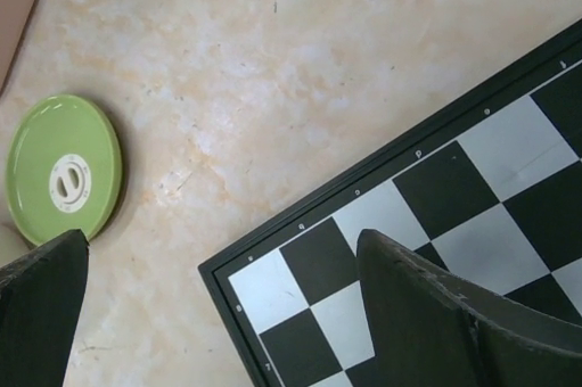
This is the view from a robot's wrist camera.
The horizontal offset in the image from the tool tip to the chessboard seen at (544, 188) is 14.0 centimeters right.
